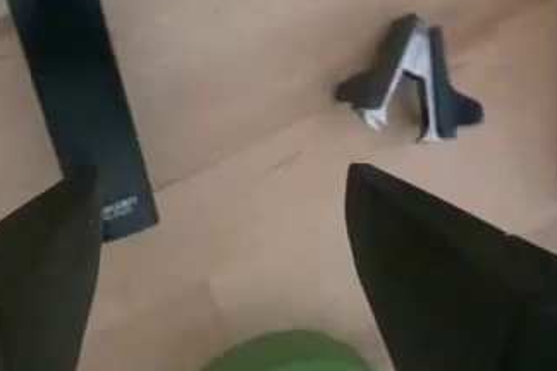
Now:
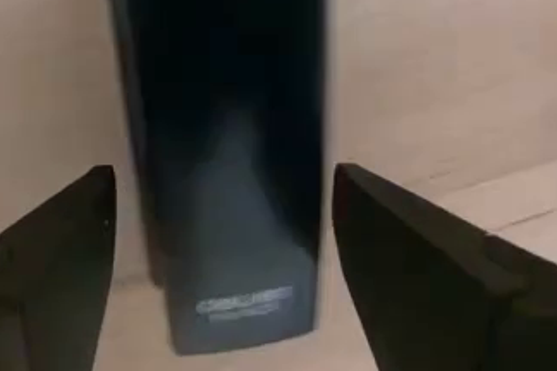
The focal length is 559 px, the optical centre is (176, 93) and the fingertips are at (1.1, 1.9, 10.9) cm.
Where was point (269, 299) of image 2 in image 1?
[126, 205]
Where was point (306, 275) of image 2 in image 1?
[144, 190]
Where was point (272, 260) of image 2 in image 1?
[125, 185]
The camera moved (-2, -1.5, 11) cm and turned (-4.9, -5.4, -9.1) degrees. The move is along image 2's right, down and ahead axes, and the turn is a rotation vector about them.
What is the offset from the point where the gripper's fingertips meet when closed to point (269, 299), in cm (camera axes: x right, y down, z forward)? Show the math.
Same point in image 1: (126, 205)
Lens distortion: small
With the camera's turn undone = (126, 205) rotated by (4.9, 5.4, 9.1) degrees = (166, 151)
Disparity in y = 151 − 299 = -148 px
Pixels from centre = 151 − 93 = 58 px
Depth = (focal length × move down − pixels from centre × move ahead) ÷ disparity = (559 × (-1.5) − 58 × 11) ÷ (-148) = (-838.5 − 638) ÷ (-148) = -1476.5 ÷ (-148) = 10.0 cm
Right of the camera = (x − centre x) × depth ÷ focal length = (269 − 176) × 10.0 ÷ 559 = 1.7 cm
Down from the camera = (y − centre y) × depth ÷ focal length = (299 − 93) × 10.0 ÷ 559 = 3.7 cm
Offset = (right, down, depth) − fingertips = (1.7, 3.7, 10.0) − (1.1, 1.9, 10.9) = (0.6, 1.8, -0.9) cm
If I closed now, would that point be between the fingertips? maybe
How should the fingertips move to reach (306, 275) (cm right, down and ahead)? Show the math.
Same point in image 1: (144, 190)
Lens distortion: small
With the camera's turn undone = (144, 190) rotated by (4.9, 5.4, 9.1) degrees = (186, 139)
Disparity in y = 139 − 275 = -136 px
Pixels from centre = 139 − 93 = 46 px
Depth = (focal length × move down − pixels from centre × move ahead) ÷ disparity = (559 × (-1.5) − 46 × 11) ÷ (-136) = (-838.5 − 506) ÷ (-136) = -1344.5 ÷ (-136) = 9.9 cm
Right of the camera = (x − centre x) × depth ÷ focal length = (306 − 176) × 9.9 ÷ 559 = 2.3 cm
Down from the camera = (y − centre y) × depth ÷ focal length = (275 − 93) × 9.9 ÷ 559 = 3.2 cm
Offset = (right, down, depth) − fingertips = (2.3, 3.2, 9.9) − (1.1, 1.9, 10.9) = (1.2, 1.3, -1.0) cm
If I closed now, would that point be between the fingertips? yes
